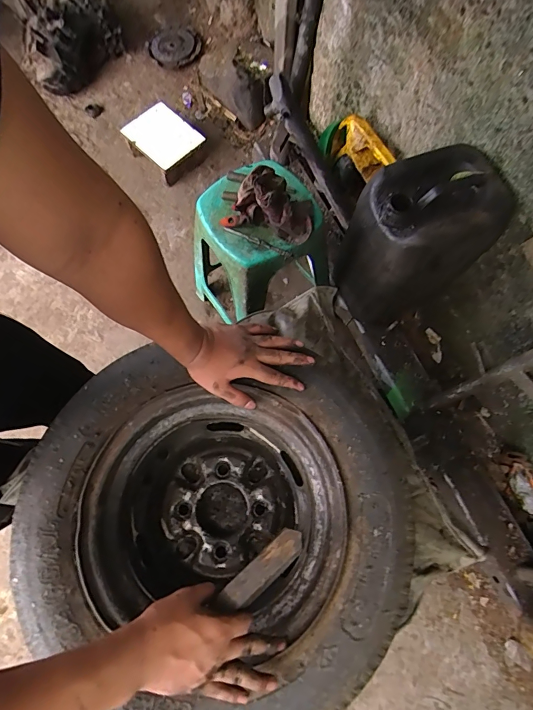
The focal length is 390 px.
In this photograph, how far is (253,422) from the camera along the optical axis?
56.8cm

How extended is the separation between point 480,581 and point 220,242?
3.483 ft

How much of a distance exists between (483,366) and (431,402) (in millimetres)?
227

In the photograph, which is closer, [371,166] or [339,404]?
[339,404]

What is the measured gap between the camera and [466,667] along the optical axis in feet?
3.146

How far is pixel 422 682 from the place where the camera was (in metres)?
0.954

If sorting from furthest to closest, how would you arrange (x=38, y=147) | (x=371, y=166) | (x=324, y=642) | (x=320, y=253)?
1. (x=371, y=166)
2. (x=320, y=253)
3. (x=324, y=642)
4. (x=38, y=147)

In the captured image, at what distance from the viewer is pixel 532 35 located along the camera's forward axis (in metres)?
0.661

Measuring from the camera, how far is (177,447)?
60.4 centimetres

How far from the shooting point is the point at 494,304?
0.971 metres

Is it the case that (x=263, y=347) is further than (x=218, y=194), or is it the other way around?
(x=218, y=194)

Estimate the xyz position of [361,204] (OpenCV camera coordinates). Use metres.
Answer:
(0.207, -0.328, 0.848)

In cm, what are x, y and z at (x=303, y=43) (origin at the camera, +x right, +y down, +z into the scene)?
(8.2, -69.3, 86.8)

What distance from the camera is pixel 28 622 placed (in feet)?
1.445

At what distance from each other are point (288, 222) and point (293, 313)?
254 mm

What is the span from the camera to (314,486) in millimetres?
529

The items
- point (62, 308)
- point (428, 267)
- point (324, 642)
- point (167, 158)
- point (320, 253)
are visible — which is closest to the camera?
point (324, 642)

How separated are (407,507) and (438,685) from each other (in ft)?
2.669

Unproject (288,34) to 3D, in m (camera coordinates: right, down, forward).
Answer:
(0.061, -0.895, 1.089)

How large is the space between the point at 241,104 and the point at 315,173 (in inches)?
30.28

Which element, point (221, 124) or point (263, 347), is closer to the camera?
point (263, 347)

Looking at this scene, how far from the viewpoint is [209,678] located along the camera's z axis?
384 millimetres

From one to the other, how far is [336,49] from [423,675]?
1.640 m
